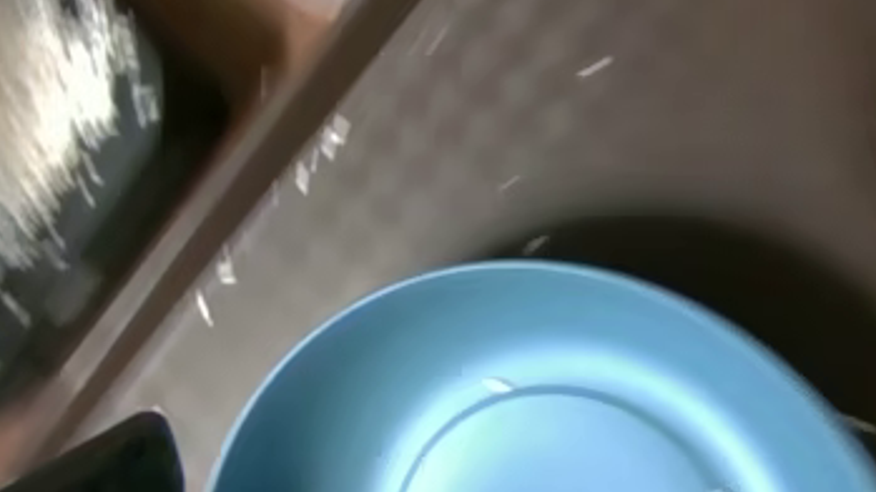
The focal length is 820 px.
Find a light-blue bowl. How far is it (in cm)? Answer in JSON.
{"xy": [528, 463], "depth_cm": 26.2}
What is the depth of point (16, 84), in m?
0.330
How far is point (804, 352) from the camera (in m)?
0.245
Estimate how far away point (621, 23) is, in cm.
26.6
